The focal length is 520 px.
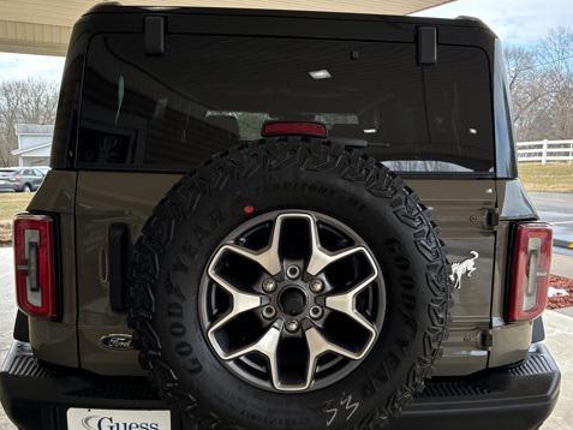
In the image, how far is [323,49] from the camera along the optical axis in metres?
1.96

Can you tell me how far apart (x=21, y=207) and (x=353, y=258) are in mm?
19423

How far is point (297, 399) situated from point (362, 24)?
135cm

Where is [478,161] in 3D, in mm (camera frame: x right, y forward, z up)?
(726, 1955, 202)

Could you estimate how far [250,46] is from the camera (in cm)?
194

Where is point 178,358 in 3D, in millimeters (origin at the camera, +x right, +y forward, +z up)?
(-319, 1553, -425)

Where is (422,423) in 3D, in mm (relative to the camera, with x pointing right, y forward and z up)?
(471, 1782, -722)

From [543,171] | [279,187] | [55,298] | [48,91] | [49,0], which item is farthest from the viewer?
[48,91]

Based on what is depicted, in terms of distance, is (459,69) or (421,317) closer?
(421,317)

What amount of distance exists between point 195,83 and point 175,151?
0.26 metres

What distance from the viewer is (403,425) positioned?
177 centimetres

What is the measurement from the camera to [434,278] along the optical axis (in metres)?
1.58

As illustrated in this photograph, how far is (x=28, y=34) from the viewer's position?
32.0ft

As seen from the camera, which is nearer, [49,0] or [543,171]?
[49,0]

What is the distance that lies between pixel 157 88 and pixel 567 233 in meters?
10.8

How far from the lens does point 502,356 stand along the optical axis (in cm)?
197

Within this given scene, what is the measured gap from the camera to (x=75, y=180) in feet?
6.09

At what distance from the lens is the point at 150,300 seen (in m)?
1.55

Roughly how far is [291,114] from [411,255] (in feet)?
2.43

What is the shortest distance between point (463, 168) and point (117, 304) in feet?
4.39

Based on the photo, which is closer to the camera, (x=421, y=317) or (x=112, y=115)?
(x=421, y=317)

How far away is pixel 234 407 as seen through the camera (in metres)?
1.56

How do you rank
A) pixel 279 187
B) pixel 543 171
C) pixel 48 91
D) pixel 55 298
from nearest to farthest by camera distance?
pixel 279 187, pixel 55 298, pixel 543 171, pixel 48 91
